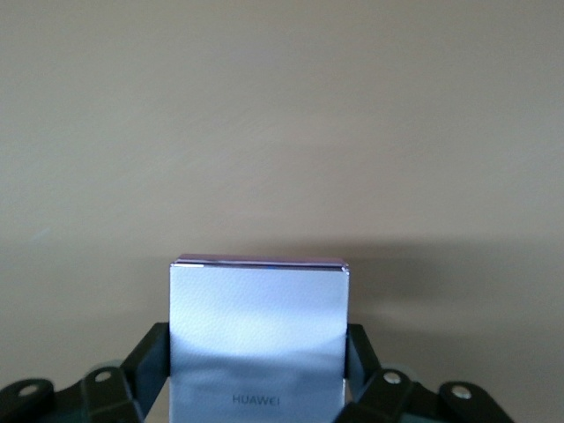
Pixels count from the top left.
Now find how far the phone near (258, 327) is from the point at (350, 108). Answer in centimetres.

12.1

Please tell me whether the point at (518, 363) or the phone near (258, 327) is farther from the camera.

point at (518, 363)

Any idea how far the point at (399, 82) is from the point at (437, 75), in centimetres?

2.0

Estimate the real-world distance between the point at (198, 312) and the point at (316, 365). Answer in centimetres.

5.2

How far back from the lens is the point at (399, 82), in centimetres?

18.2

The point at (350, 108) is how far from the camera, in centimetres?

18.3

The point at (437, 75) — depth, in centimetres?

18.1

